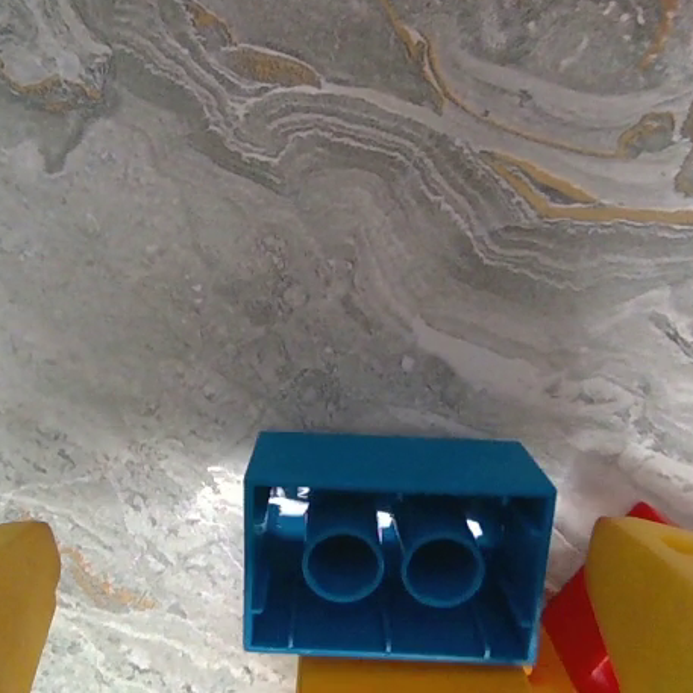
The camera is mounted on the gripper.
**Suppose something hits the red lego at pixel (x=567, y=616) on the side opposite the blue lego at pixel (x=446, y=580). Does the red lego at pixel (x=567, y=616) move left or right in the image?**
Left.

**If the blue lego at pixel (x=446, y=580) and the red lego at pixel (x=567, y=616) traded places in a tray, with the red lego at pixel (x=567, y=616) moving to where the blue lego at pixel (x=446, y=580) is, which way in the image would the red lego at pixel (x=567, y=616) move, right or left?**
Left.

